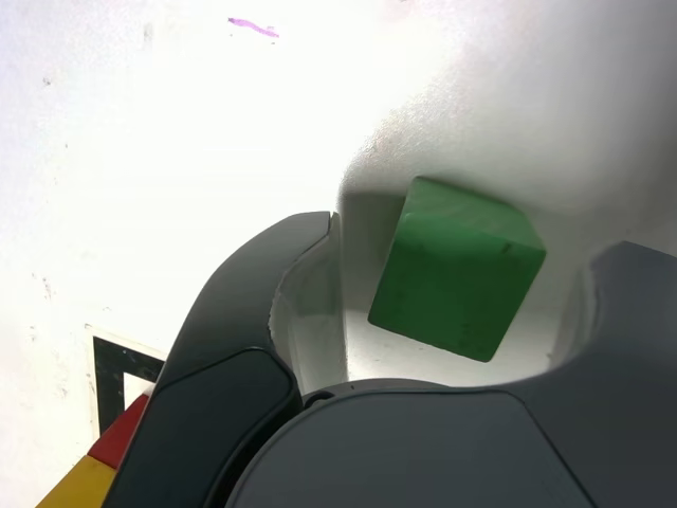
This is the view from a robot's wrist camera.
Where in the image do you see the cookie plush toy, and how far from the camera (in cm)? I can't find the cookie plush toy in this picture.
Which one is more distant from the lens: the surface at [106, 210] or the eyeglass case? I can't find the eyeglass case in this picture.
